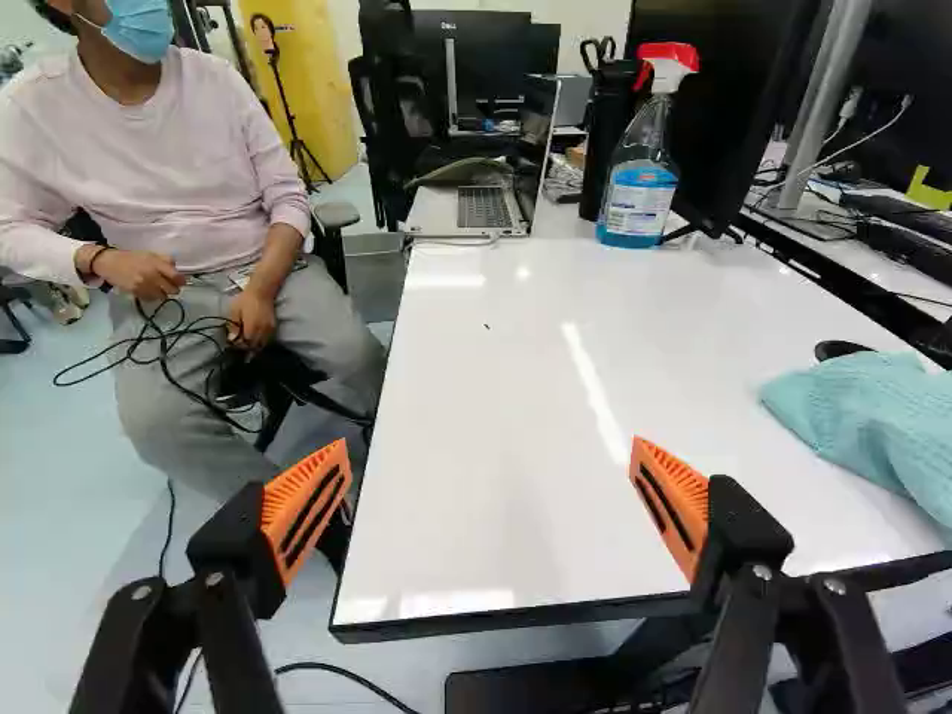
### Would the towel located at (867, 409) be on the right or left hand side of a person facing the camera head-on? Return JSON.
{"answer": "left"}

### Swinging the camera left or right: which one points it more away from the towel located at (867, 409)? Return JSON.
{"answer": "left"}

